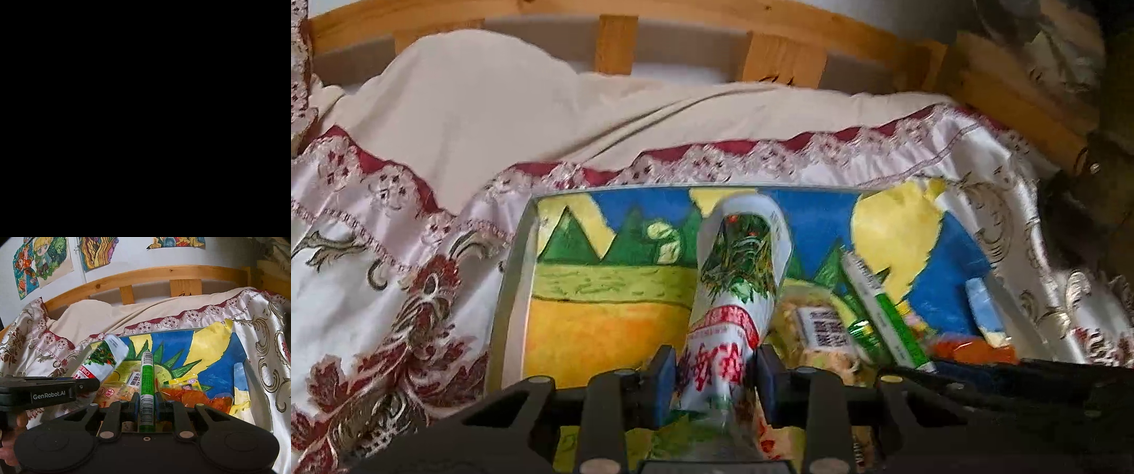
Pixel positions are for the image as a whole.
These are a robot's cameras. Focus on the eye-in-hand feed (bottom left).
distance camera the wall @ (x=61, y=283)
Around 19.0 inches.

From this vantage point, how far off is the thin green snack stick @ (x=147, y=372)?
6.3 inches, roughly.

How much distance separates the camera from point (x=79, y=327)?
About 16.9 inches from the camera.

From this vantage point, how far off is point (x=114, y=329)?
Depth: 15.5 inches.

